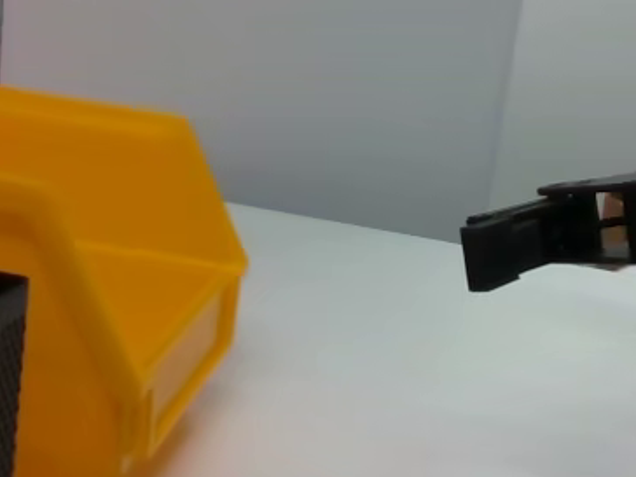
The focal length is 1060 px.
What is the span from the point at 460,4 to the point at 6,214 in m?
0.57

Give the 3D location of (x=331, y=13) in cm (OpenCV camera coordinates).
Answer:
(1.0, -17.8, 83.1)

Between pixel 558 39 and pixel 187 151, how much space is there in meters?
1.78

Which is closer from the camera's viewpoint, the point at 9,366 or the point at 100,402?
the point at 9,366

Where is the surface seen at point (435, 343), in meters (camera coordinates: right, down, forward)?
(0.063, 0.056, 0.568)

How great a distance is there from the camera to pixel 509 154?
241.7cm

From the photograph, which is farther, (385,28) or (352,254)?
(385,28)

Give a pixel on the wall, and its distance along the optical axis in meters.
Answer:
[275, 2], 0.828 meters

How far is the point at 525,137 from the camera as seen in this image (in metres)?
2.39

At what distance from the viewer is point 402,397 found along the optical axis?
497 mm

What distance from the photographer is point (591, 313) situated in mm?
645

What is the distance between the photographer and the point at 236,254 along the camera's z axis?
1.501 ft

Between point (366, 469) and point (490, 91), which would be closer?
point (366, 469)

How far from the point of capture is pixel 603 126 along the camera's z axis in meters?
2.34

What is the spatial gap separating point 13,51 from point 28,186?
552 millimetres

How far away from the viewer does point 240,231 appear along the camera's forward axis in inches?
28.53

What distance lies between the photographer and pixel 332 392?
0.49 meters

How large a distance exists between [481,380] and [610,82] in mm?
1785
